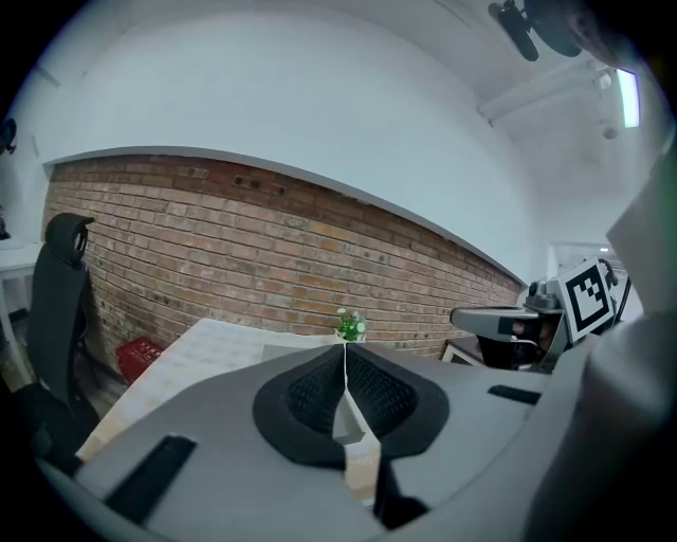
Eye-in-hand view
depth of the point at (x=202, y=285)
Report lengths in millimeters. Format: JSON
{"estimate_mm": 561}
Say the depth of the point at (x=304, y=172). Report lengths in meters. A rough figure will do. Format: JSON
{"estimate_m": 0.52}
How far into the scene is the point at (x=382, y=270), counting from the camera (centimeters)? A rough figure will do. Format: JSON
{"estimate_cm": 81}
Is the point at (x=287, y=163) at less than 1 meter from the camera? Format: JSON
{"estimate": true}
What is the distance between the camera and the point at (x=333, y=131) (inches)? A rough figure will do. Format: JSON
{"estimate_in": 20}
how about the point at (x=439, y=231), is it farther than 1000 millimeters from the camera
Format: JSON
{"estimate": false}
